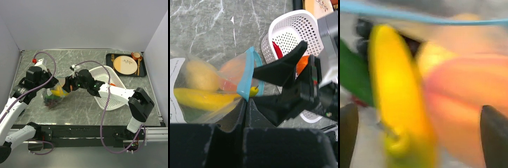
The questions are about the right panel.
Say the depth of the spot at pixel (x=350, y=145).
Roughly 13.5 centimeters.
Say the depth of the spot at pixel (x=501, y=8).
Roughly 30.7 centimeters.
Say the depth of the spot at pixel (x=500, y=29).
Roughly 29.5 centimeters.
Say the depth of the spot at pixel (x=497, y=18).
Roughly 30.5 centimeters.
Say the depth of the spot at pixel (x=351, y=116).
Roughly 13.7 centimeters.
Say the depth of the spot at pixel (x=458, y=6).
Roughly 32.4 centimeters.
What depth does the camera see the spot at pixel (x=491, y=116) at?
Roughly 12.5 centimeters.
